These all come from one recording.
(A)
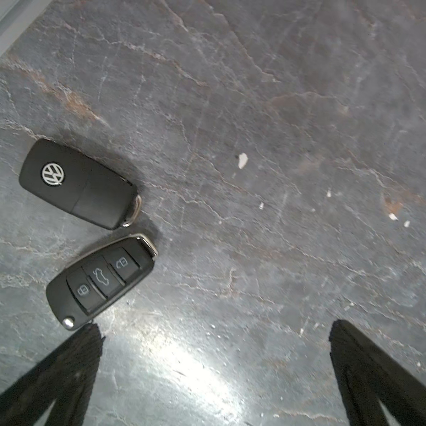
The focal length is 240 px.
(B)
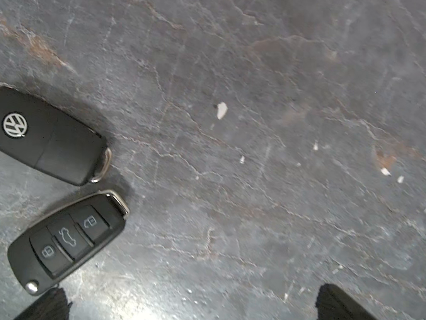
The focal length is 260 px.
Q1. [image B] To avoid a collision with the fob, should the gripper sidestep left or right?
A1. Right

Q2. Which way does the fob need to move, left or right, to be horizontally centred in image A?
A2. Right

